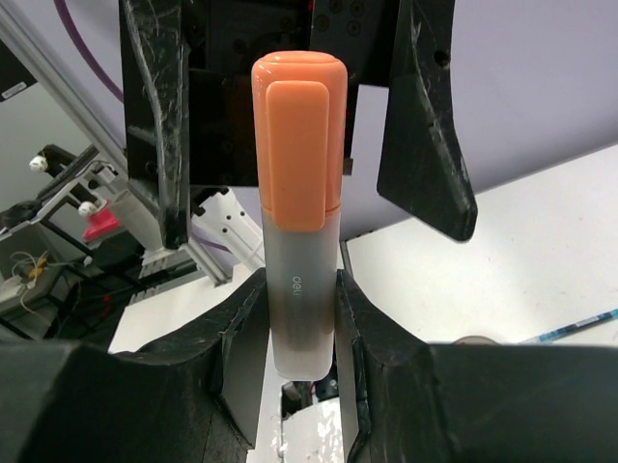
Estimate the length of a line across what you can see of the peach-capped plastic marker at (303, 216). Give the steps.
Physical size ≈ 2.3 cm
Edge pixels: (263, 216), (339, 216)
Size in the image = 339 - 263 = 76 px
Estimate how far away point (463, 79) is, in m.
0.697
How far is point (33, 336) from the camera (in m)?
2.302
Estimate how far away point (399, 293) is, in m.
0.692
